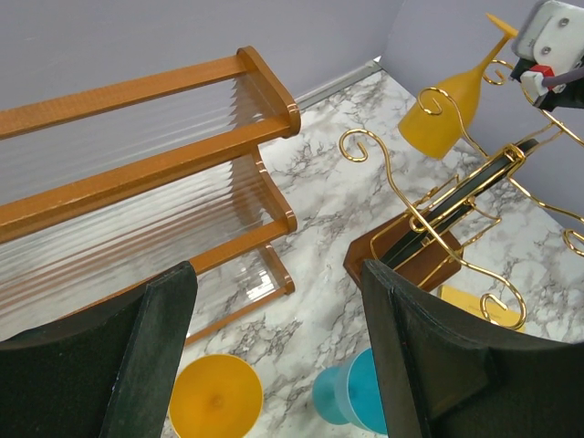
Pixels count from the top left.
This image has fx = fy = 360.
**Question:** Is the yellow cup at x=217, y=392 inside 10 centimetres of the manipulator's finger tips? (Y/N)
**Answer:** N

